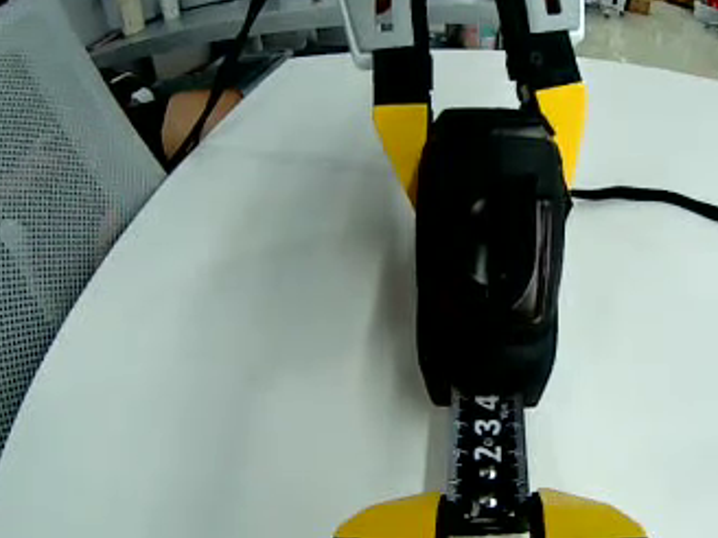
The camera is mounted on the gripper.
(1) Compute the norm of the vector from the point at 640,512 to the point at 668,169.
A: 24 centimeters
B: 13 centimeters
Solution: A
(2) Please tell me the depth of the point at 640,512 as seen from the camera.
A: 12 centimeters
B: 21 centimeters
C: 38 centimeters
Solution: A
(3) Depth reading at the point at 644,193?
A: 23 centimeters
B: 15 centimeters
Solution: A
